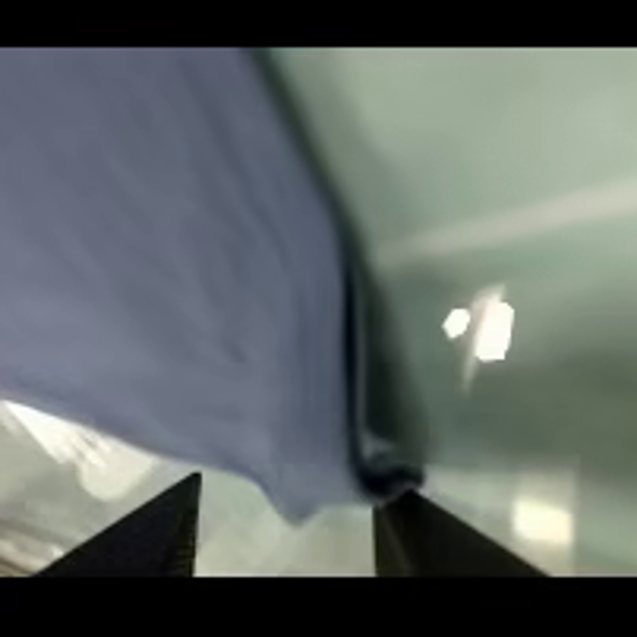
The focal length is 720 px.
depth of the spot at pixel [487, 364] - 152 millimeters.
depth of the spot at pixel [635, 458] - 147 millimeters.
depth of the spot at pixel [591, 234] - 122 millimeters.
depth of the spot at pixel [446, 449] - 177 millimeters.
